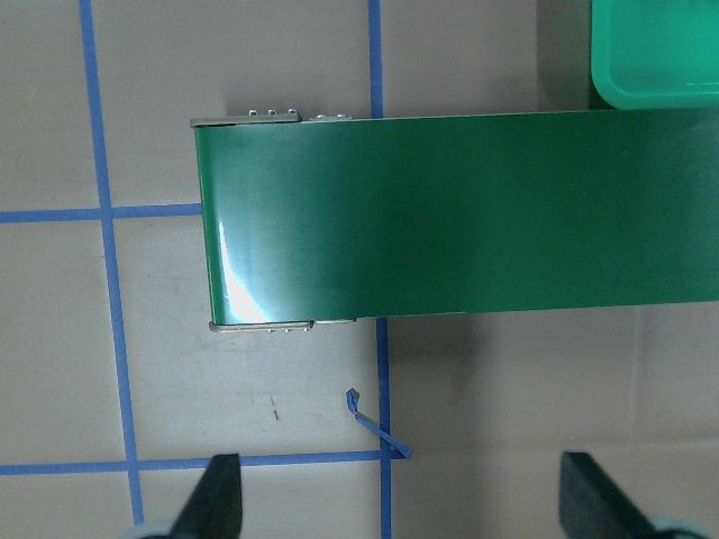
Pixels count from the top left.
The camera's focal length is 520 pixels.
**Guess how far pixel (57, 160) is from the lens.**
The camera is 44.8 cm from pixel (57, 160).

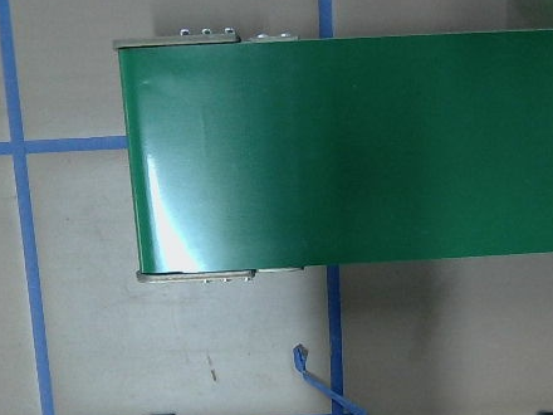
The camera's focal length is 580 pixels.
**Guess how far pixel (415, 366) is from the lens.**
The camera is 48.0 cm from pixel (415, 366).

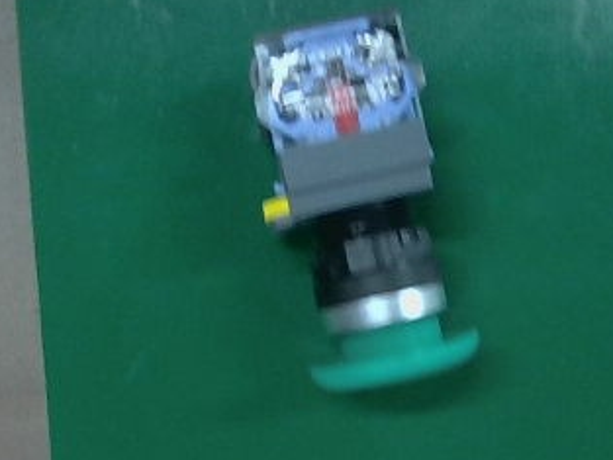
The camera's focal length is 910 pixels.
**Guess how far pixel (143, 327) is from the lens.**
The camera is 21.5 cm from pixel (143, 327).

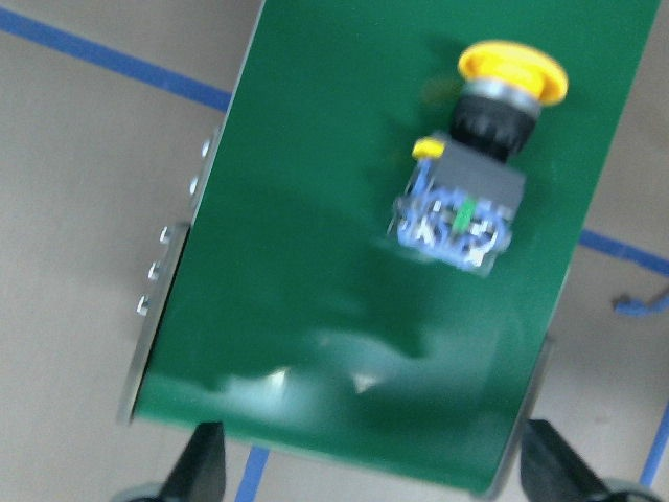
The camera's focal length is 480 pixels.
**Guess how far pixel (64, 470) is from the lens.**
The camera is 24.7 cm from pixel (64, 470).

